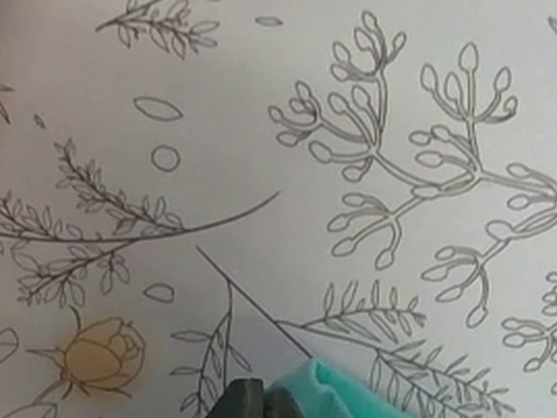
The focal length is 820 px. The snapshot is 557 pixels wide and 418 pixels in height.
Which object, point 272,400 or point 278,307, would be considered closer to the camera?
point 272,400

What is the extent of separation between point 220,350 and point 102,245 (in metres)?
0.036

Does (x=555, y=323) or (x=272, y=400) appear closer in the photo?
(x=272, y=400)

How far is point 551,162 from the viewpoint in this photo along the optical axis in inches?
7.02

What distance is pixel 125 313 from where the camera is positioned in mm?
185

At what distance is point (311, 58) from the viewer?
0.605 ft

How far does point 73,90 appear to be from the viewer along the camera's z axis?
189mm

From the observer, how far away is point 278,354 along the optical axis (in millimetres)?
181

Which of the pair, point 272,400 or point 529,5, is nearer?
point 272,400

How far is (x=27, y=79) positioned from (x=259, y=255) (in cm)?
6.7

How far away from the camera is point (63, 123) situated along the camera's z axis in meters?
0.189

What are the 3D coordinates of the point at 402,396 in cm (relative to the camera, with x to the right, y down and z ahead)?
(2.8, 4.2, 17.8)

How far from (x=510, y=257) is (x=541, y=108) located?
0.033 meters

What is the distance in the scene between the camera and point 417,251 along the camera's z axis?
0.180 m

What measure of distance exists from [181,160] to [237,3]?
1.45 inches

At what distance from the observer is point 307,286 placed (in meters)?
0.181

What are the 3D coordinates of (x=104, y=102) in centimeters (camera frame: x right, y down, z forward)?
(-4.0, -2.4, 18.8)

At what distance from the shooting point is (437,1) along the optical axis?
183 millimetres

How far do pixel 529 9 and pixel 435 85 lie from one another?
0.025 metres

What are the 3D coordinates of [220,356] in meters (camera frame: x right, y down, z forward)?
(-0.013, 0.034, 0.182)
